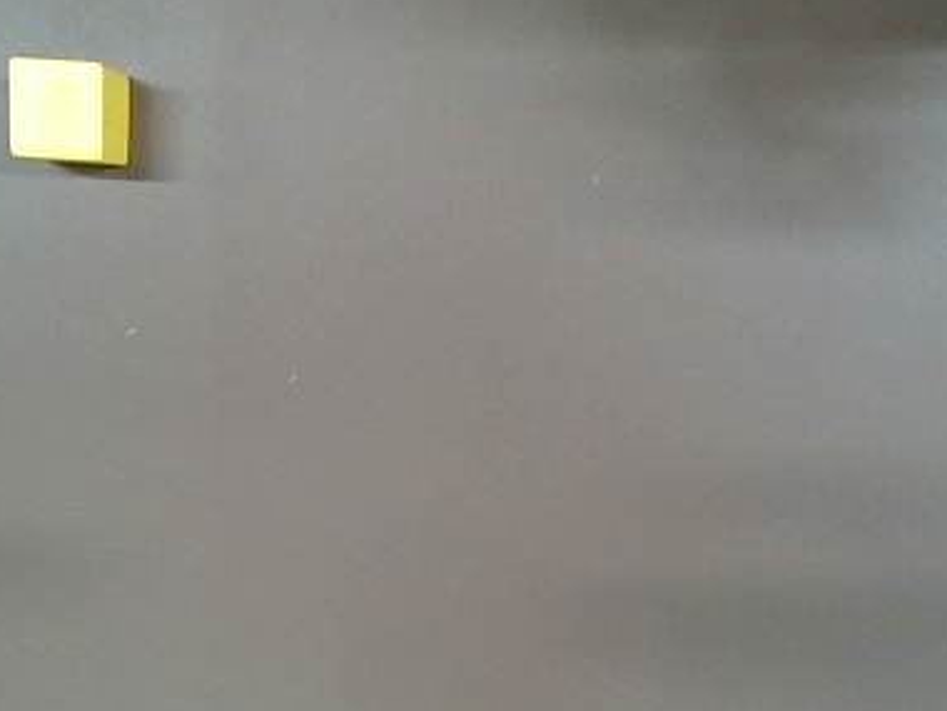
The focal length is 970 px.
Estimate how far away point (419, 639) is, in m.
0.603
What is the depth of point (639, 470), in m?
0.578
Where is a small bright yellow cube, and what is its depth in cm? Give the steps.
Location: (68, 106)
Edges: (11, 109), (128, 114)
Size in pixels = sqrt((128 - 11)^2 + (114 - 109)^2) = 117 px
Physical size: about 6.1 cm
Distance = focal length * physical size / size in pixels = 970 * 6.1 / 117 = 50.6 cm
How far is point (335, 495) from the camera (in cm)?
58.7
